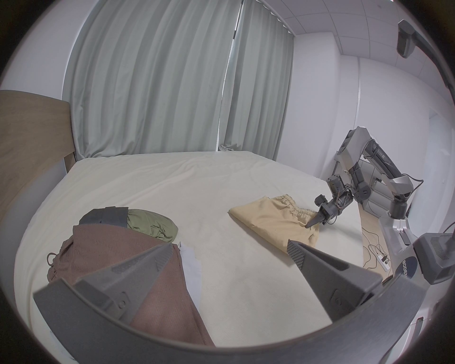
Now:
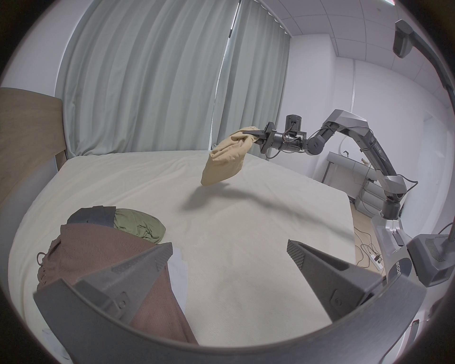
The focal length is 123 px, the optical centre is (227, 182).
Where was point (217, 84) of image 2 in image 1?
[223, 85]
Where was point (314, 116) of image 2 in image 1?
[321, 115]
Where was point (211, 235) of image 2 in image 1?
[223, 235]
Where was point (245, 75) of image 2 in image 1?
[250, 76]
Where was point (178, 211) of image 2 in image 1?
[189, 211]
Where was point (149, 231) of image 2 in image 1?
[162, 231]
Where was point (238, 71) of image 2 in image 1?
[244, 72]
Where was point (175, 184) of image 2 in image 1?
[185, 185]
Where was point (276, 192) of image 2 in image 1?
[285, 193]
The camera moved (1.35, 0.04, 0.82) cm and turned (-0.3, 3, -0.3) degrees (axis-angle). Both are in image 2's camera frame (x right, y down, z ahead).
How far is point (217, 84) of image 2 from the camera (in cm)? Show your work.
Match in image 1: (223, 85)
Lens distortion: too large to triangulate
Depth ≈ 113.7 cm
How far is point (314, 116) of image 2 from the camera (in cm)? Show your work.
Match in image 1: (321, 115)
Lens distortion: too large to triangulate
Depth ≈ 169.2 cm
